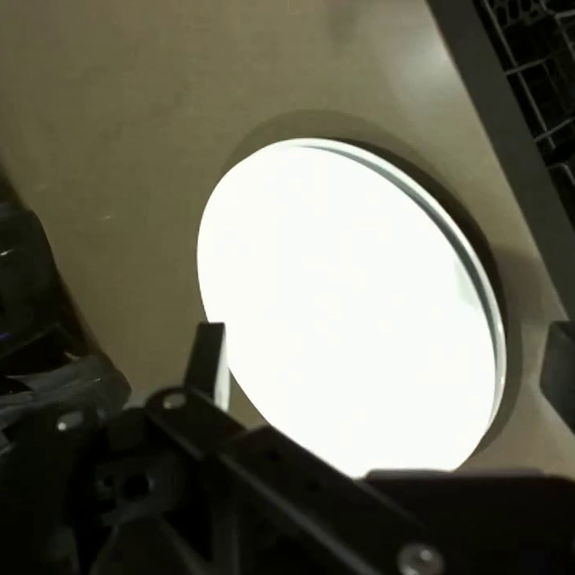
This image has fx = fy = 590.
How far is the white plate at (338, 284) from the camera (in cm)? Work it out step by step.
True size ≈ 19.6 cm
Edges: (229, 171), (464, 459)
Size in pixels = √((464 - 229)² + (459 - 171)²) = 372 px
Distance = focal length × true size / size in pixels = 590 × 19.6 / 372 = 31.1 cm
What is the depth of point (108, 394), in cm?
59.0
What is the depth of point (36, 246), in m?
0.596
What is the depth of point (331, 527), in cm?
7.5
